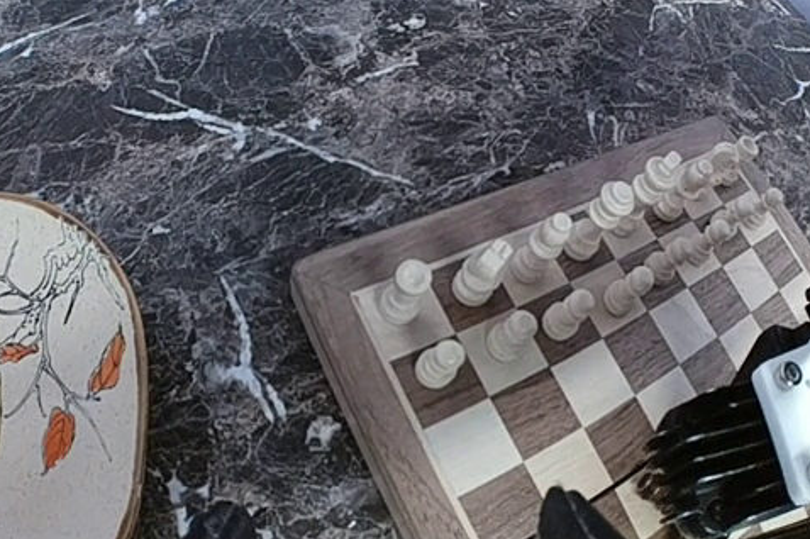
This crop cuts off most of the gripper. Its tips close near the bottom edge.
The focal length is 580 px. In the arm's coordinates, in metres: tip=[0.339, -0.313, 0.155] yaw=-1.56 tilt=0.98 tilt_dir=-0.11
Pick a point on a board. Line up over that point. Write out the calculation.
Board: pixel (465, 456)
Spot straight below the gripper: (335, 533)
Offset right in the image ≈ 0.047 m
Offset up in the image ≈ 0.029 m
Image right, in the arm's axes = (cos(yaw), sin(yaw)) = (cos(-1.56), sin(-1.56)) = (0.011, -1.000)
Image up, in the arm's axes = (-sin(yaw), cos(yaw)) = (1.000, 0.011)
Move = offset right * image right + offset up * image up = 0.047 * (0.011, -1.000) + 0.029 * (1.000, 0.011) = (0.030, -0.047) m
Target = tip + move = (0.339, -0.313) + (0.030, -0.047) = (0.369, -0.360) m
Distance to move = sqrt(0.030^2 + (-0.047)^2) = 0.056 m
Lined up already (within 0.02 m)? 0.056 >= 0.02, so no
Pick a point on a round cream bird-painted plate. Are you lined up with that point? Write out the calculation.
Round cream bird-painted plate: pixel (2, 358)
Spot straight below the gripper: (335, 533)
Offset right in the image ≈ -0.151 m
Offset up in the image ≈ 0.057 m
Image right, in the arm's axes = (cos(yaw), sin(yaw)) = (cos(-1.56), sin(-1.56)) = (0.011, -1.000)
Image up, in the arm's axes = (-sin(yaw), cos(yaw)) = (1.000, 0.011)
Move = offset right * image right + offset up * image up = -0.151 * (0.011, -1.000) + 0.057 * (1.000, 0.011) = (0.055, 0.152) m
Target = tip + move = (0.339, -0.313) + (0.055, 0.152) = (0.394, -0.161) m
Distance to move = sqrt(0.055^2 + 0.152^2) = 0.162 m
Lined up (within 0.02 m)? 0.162 >= 0.02, so no
